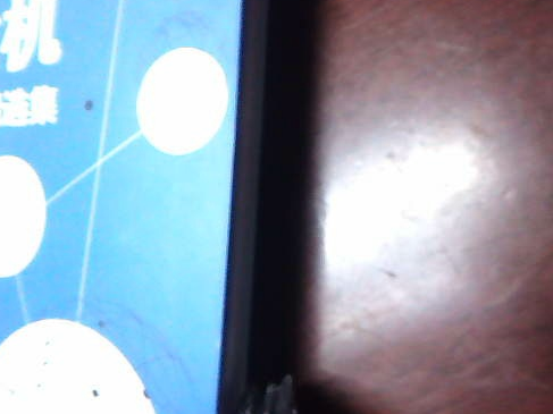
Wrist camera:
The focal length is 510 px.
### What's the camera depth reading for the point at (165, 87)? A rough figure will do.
4 inches.

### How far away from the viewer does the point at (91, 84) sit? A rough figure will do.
5 inches.

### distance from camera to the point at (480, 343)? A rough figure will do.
4 inches.

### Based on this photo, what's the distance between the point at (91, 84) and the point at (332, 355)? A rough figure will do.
3 inches.

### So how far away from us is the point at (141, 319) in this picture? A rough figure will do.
4 inches.

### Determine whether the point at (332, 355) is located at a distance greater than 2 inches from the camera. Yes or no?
Yes.

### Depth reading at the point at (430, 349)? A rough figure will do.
4 inches.

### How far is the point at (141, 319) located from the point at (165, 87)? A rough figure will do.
2 inches.

